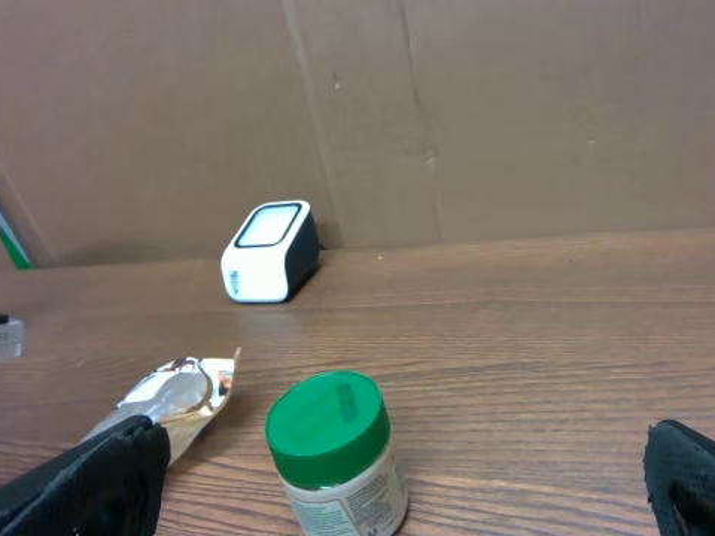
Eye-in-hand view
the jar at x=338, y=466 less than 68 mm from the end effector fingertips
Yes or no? no
